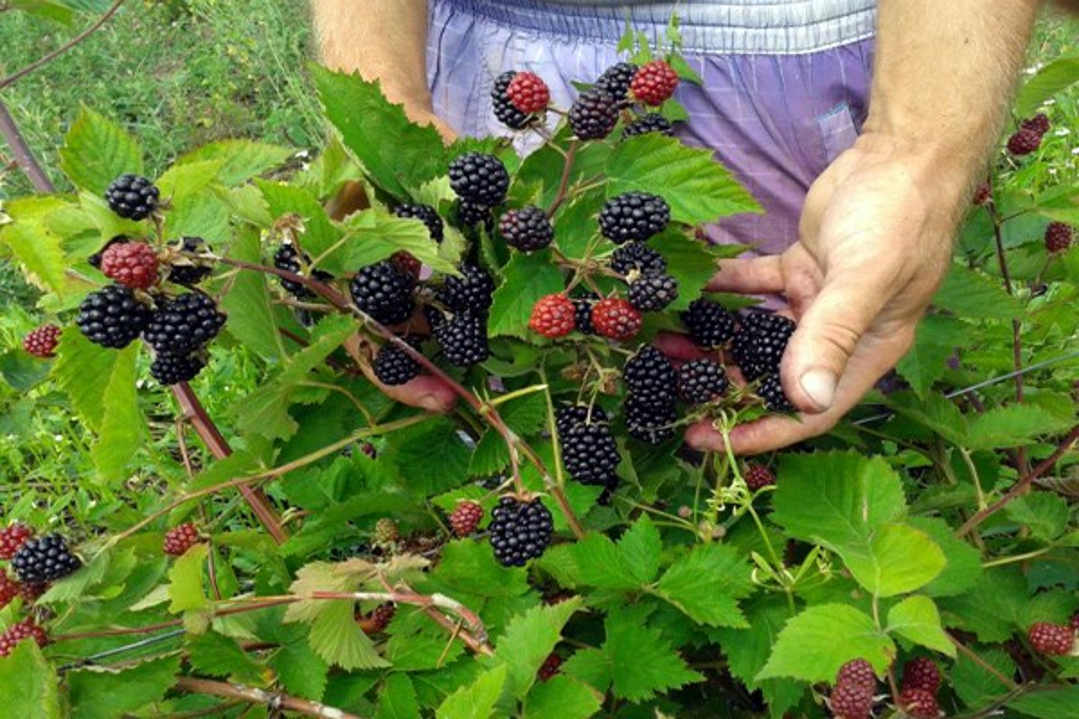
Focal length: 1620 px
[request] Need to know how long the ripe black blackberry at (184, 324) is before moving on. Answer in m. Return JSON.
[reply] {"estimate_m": 0.026}
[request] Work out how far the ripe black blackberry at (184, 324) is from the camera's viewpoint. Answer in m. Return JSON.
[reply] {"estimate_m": 0.540}
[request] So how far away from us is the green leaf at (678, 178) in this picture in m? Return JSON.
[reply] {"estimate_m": 0.613}
